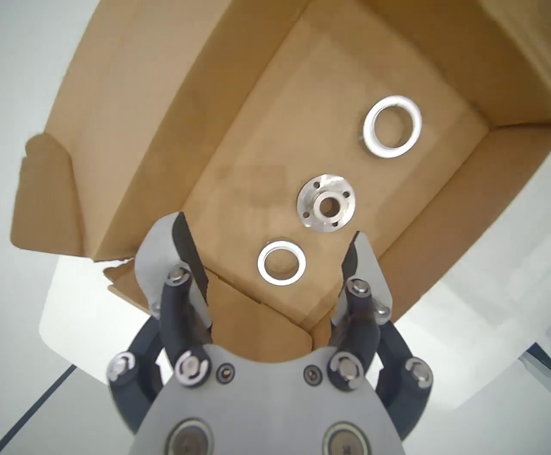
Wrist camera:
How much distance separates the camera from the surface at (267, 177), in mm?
201 millimeters.
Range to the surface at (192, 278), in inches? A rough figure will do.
3 inches.
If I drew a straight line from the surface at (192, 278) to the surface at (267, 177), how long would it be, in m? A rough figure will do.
0.14 meters.
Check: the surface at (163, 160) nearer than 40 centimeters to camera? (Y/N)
Y.
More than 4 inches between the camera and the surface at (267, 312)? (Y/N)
Y.
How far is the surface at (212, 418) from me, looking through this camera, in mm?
49 millimeters.
